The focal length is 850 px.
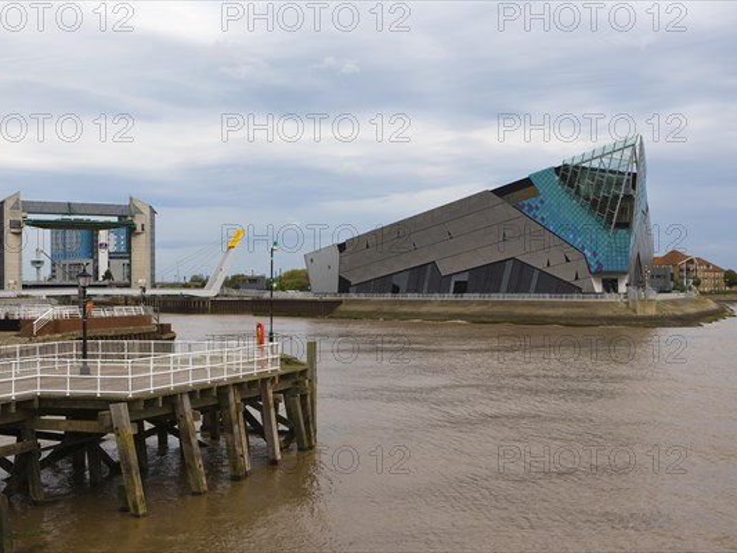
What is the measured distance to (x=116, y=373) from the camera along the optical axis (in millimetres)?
21039

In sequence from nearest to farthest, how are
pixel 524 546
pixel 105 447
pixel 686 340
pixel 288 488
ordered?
pixel 524 546 → pixel 288 488 → pixel 105 447 → pixel 686 340

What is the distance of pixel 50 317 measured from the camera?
38.1 metres

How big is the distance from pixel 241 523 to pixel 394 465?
618 cm

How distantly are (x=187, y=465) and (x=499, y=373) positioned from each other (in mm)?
25465

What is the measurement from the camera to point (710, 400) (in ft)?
110

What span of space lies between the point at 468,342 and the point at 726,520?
4482cm

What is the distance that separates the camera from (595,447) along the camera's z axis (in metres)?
25.0

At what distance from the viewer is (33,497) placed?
18104mm

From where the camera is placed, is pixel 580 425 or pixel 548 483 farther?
pixel 580 425

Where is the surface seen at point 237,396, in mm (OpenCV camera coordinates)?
(-3263, 2973, 20972)

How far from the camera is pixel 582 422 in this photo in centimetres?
2893

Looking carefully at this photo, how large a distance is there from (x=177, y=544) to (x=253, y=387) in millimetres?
6695

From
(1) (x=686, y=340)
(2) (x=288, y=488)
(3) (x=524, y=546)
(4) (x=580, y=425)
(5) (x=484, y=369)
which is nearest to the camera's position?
(3) (x=524, y=546)

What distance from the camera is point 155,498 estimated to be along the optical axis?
1884cm

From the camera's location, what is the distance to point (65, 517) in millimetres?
17461

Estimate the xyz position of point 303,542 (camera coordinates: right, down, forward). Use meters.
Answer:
(-1.27, 5.20, 16.50)

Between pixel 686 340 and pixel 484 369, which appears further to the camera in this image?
pixel 686 340

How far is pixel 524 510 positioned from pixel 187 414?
25.3 ft

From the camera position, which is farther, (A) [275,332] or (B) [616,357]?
(A) [275,332]

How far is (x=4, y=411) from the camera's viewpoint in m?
17.2

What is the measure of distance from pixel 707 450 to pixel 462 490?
8739 mm

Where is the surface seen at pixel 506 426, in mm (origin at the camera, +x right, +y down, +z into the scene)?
(4567, 4959, 28019)
